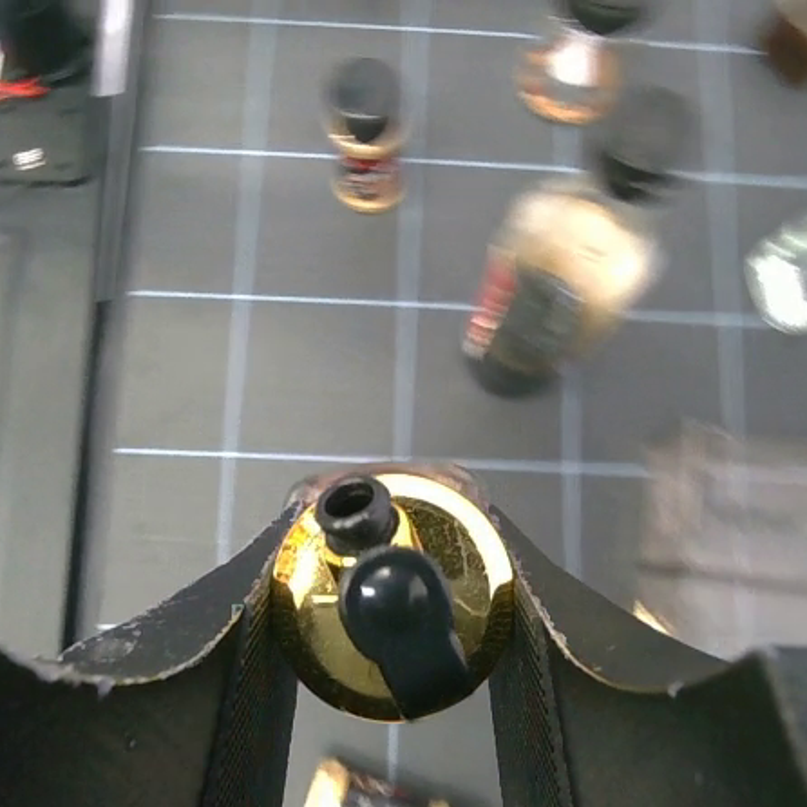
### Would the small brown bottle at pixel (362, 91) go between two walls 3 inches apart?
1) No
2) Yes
2)

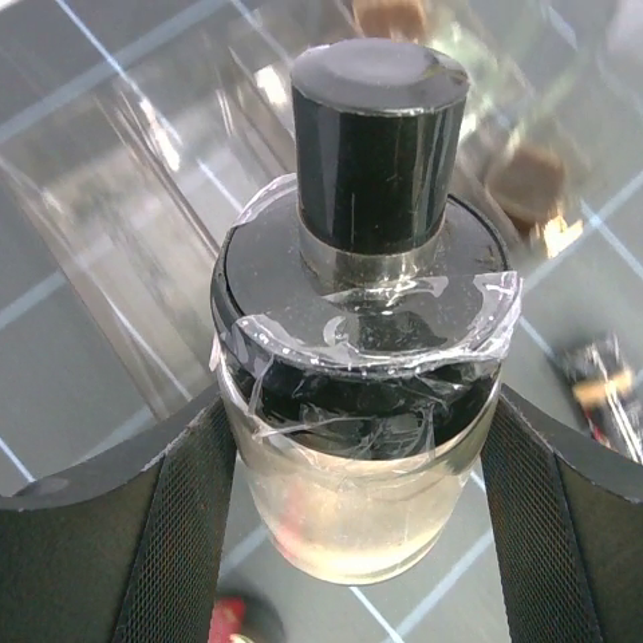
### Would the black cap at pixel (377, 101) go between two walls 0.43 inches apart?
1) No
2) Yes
1)

